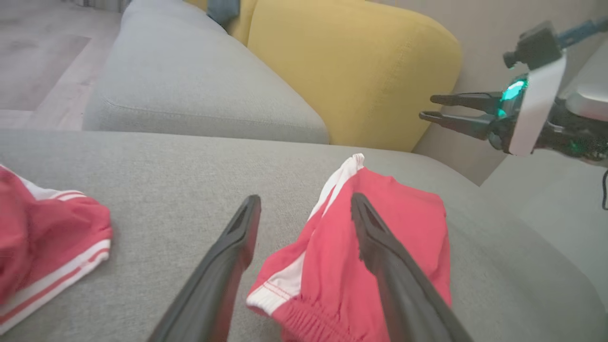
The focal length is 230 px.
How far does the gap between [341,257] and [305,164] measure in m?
0.213

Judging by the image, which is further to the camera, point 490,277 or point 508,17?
point 508,17

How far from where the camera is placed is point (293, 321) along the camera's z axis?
132 millimetres

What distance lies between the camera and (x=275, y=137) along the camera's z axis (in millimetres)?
572

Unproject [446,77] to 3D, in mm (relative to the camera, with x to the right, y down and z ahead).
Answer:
(408, -297, 649)

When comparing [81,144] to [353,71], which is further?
[353,71]

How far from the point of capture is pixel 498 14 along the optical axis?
0.618m

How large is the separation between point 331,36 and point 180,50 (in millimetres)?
465

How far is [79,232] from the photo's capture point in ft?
0.509

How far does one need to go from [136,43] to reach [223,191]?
0.670 meters

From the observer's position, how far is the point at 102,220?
0.545 ft

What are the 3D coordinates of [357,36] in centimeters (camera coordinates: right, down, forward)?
(15.2, -41.0, 64.5)

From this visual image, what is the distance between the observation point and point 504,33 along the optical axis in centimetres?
61.2

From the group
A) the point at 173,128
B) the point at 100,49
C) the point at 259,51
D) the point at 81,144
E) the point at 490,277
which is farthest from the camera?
the point at 100,49

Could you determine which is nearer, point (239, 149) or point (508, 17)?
point (239, 149)

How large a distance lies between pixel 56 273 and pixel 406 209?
1.078 ft

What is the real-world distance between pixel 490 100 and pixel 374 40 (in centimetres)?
41.9

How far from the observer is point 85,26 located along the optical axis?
5.627ft

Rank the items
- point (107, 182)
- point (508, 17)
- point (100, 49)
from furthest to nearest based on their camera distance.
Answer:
point (100, 49), point (508, 17), point (107, 182)

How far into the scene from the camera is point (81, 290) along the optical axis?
140mm

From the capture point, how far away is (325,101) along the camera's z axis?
750mm

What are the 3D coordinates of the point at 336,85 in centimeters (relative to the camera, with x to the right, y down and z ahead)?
(10.0, -29.6, 71.4)

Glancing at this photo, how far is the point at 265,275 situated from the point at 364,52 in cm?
65.3
